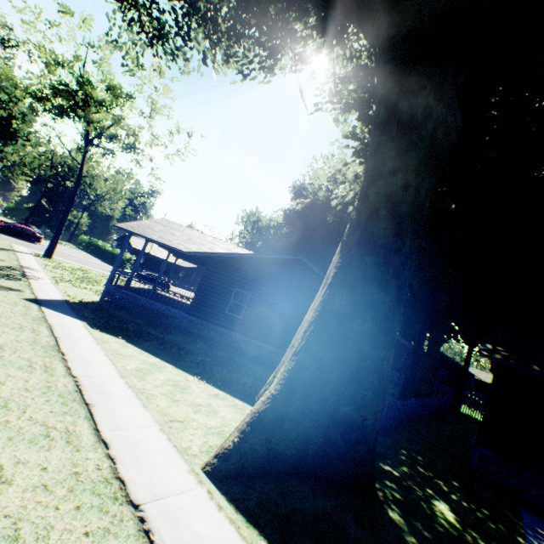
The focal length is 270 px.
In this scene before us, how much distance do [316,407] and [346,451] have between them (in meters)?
1.28

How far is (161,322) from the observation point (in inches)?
649

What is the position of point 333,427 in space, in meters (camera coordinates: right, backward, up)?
(1.43, -6.29, -3.59)

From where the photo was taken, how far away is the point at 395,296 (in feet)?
22.5

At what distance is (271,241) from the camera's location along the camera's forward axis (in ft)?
104

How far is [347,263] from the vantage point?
7062 mm

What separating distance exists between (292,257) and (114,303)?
37.2ft

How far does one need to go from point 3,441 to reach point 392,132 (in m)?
10.5

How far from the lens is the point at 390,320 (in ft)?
22.3

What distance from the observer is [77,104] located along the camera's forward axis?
75.8 feet

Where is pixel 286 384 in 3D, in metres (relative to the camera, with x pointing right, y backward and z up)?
(0.33, -6.09, -2.52)

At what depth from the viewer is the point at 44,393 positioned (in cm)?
541

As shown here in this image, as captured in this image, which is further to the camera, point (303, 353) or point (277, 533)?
point (303, 353)

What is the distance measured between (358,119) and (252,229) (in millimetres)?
16132

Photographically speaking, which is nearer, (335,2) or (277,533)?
(277,533)

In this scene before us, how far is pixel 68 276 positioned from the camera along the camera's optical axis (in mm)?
20172

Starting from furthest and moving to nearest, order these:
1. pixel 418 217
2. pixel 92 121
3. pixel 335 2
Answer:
pixel 92 121 > pixel 335 2 > pixel 418 217

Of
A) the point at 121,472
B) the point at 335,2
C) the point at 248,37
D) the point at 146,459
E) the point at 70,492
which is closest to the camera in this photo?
the point at 70,492

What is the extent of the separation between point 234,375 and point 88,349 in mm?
5541

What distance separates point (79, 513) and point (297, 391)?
4.03 metres

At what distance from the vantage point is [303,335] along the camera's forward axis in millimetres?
6906

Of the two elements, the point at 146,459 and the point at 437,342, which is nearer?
the point at 146,459

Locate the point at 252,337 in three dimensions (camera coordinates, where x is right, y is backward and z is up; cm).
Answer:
(-113, -1609, -390)
